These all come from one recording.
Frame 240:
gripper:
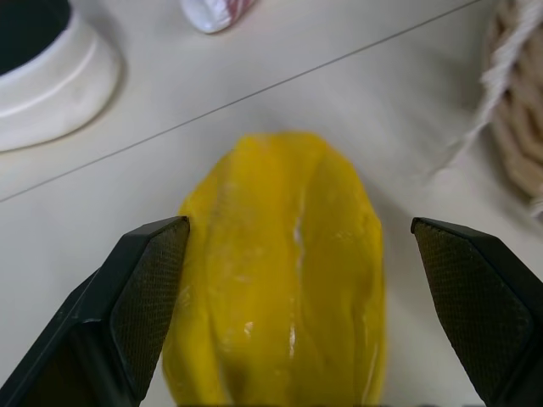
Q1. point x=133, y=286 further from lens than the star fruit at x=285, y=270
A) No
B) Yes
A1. A)

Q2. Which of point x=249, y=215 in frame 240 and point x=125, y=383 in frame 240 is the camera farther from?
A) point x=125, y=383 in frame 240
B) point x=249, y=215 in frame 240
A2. B)

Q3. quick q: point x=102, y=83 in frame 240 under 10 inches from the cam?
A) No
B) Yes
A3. B)

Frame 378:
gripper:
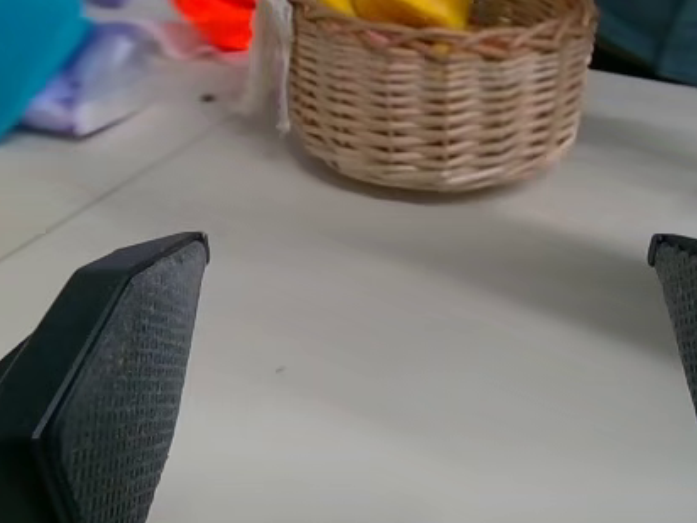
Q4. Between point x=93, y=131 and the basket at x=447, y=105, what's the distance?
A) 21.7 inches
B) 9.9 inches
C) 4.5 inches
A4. B)

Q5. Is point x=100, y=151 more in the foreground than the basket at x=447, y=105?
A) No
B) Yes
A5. A)

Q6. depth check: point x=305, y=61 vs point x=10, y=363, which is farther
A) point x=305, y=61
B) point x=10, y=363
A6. A)

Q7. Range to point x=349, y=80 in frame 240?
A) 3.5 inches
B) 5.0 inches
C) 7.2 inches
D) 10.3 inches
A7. C)

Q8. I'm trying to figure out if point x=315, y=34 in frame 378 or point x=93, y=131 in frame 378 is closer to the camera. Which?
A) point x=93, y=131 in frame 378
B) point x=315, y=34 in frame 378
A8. B)

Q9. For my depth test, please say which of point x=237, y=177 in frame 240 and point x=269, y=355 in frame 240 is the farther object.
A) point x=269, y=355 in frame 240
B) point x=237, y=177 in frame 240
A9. B)

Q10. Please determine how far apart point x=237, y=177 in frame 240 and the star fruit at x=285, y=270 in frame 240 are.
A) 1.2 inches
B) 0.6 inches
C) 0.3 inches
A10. A)

